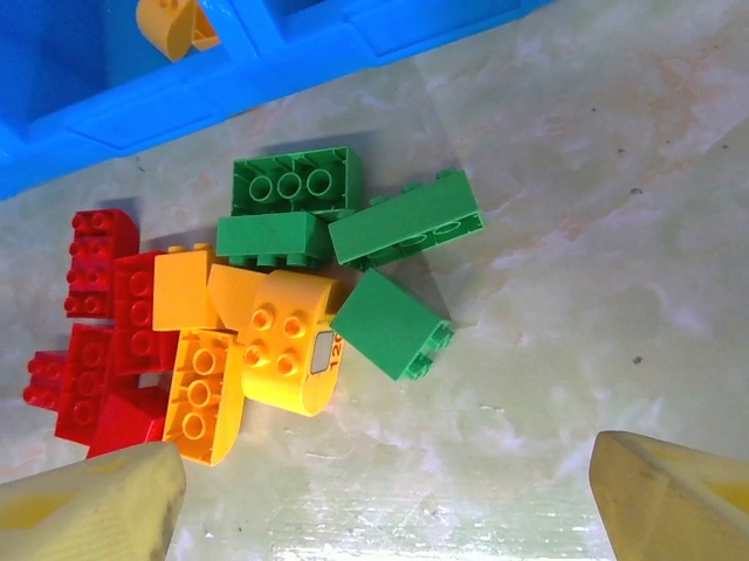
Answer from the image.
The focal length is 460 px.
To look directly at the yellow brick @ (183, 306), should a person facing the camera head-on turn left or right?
Right.
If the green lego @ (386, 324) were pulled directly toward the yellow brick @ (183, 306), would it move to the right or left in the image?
Left.
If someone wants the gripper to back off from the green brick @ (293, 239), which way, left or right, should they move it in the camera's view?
Right.
